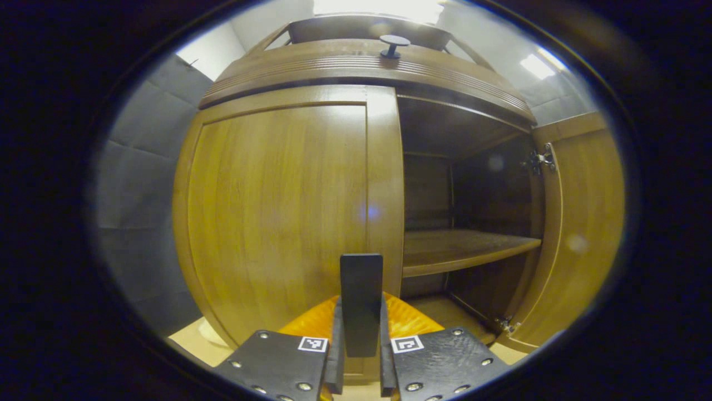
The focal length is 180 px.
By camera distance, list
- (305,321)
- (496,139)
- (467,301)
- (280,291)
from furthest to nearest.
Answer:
(467,301) > (496,139) > (280,291) > (305,321)

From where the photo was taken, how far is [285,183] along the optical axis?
6.04 inches

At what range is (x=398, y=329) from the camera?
0.238ft

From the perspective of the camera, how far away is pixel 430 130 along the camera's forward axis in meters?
0.289

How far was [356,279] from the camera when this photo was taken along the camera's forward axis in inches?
4.24

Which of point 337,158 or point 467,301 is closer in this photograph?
point 337,158

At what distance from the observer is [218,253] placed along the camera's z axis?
0.141m

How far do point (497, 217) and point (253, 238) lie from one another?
0.462m

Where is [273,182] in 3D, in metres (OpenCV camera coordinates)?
(-0.074, -0.021, 0.152)

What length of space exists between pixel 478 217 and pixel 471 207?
41mm

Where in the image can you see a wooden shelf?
(461, 248)

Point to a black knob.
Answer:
(394, 44)

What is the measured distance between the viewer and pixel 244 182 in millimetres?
149

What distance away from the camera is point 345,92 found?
0.164 m

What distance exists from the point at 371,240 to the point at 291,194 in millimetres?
86

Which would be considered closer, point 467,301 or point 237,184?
point 237,184

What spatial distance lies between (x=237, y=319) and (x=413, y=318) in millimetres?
201

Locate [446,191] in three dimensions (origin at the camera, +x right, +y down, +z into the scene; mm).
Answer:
(307, -45, 535)

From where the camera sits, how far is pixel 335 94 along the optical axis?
0.533 ft

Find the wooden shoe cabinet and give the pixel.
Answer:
(361, 67)
